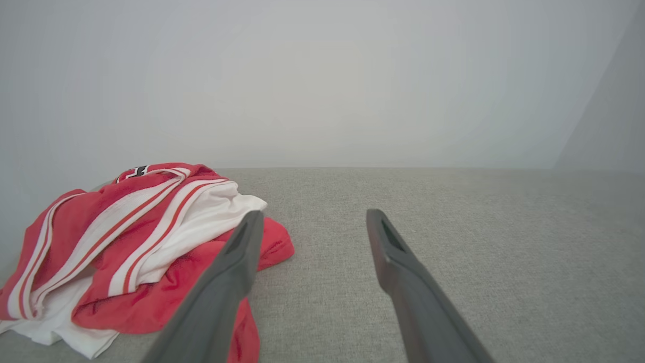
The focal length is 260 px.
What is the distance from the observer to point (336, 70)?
510 millimetres

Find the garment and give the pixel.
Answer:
(122, 250)

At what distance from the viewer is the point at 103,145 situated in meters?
0.562

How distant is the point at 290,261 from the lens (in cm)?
25.7

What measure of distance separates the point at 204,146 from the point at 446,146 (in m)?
0.559

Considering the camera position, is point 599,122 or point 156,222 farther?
point 599,122

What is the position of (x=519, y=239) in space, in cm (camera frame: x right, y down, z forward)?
(21.6, 6.4, 29.0)

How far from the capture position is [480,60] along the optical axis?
1.715 feet

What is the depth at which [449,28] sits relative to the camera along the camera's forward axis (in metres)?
0.483

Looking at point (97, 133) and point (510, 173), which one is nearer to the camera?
point (510, 173)

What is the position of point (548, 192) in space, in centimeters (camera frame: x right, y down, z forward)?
(32.5, 1.6, 37.6)

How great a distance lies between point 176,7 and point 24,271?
431mm

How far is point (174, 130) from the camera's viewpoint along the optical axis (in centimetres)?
55.4

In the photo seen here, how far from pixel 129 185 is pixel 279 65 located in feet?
1.174

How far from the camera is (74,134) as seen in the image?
1.781 ft

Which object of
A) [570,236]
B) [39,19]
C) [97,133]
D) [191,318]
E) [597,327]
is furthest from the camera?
[97,133]

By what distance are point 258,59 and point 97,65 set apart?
309mm

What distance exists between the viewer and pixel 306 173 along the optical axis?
41.3 centimetres
